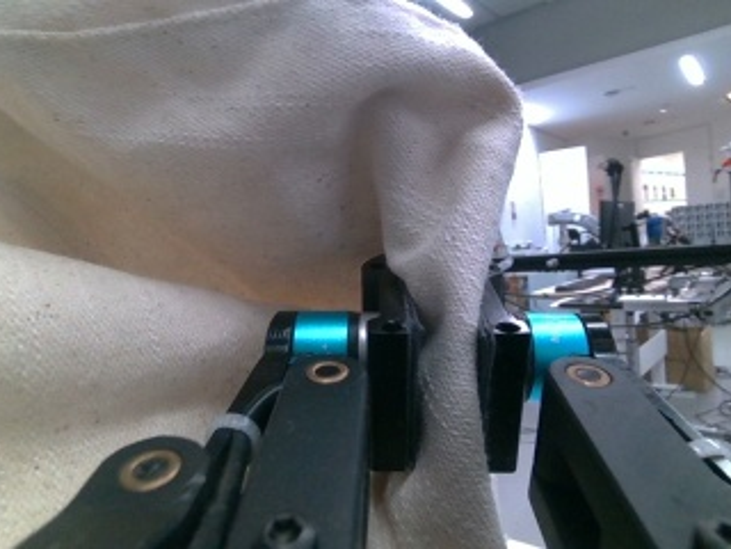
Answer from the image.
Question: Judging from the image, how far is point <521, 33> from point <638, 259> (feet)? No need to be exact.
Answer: 14 ft

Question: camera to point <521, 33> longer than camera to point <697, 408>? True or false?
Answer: true

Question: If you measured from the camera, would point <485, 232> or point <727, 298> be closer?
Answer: point <485, 232>

